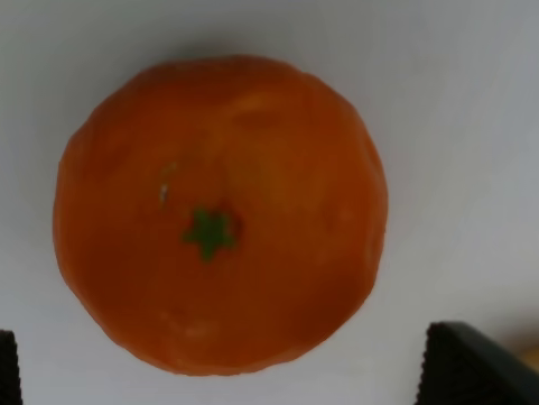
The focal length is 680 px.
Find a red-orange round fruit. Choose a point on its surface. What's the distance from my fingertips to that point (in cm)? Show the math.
Where the fingertips would meet: at (218, 350), depth ≈ 12.4 cm
Red-orange round fruit: at (222, 201), depth ≈ 14.2 cm
Ahead = object depth - fingertip depth = 14.2 - 12.4 = 1.8 cm
Right of the fingertips ≈ 0.1 cm
Down from the fingertips ≈ -2.7 cm
Total distance = √(ahead² + right² + down²) = √(1.8² + 0.1² + (-2.7)²) = 3.2 cm
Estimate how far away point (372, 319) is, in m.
0.19
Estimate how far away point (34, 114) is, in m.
0.19
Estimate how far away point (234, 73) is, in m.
0.15
